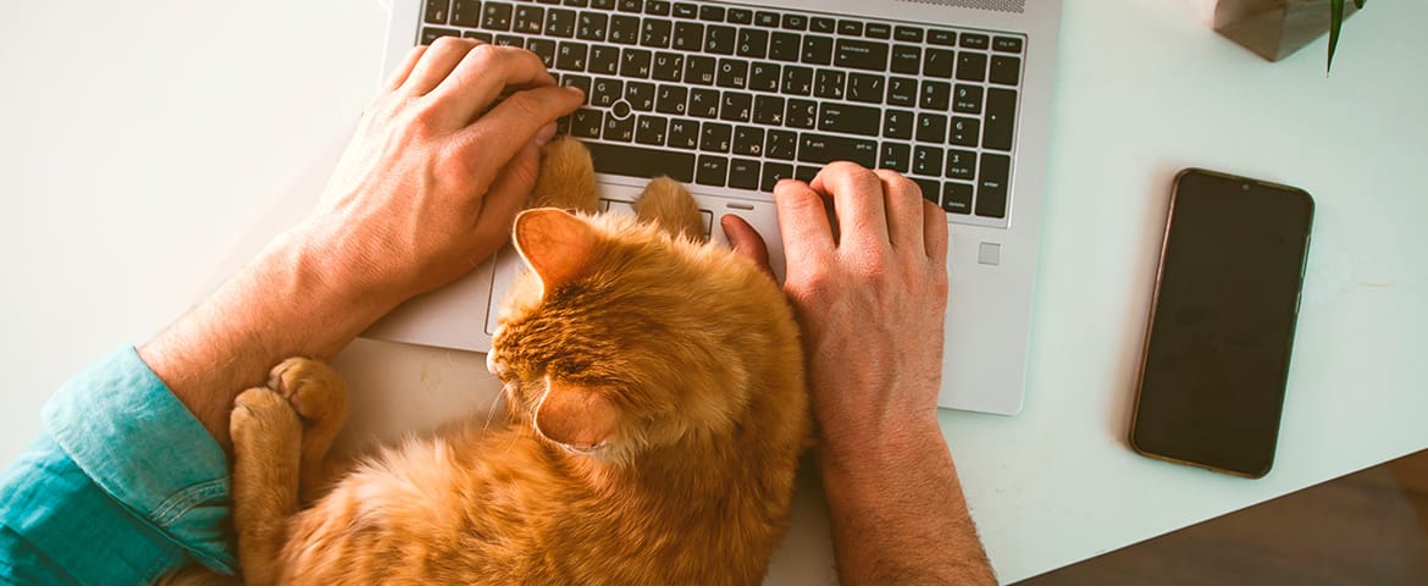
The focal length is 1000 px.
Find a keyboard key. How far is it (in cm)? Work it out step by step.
Position in the image: (641, 161)
Edges: (590, 155), (693, 167)
Size in the image = √((693 - 590)² + (167 - 155)²) = 104 px
Real size ≈ 5.6 cm
Depth = focal length · real size / size in the image = 1000 · 5.6 / 104 = 53.8 cm
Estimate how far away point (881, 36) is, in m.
0.55
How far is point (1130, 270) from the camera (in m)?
0.54
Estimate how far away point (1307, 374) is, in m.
0.53
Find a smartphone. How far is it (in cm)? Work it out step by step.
Position in the image: (1221, 324)
Edges: (1201, 466), (1244, 177)
Size in the image = √((1244 - 1201)² + (466 - 177)²) = 292 px
Real size ≈ 15.3 cm
Depth = focal length · real size / size in the image = 1000 · 15.3 / 292 = 52.4 cm
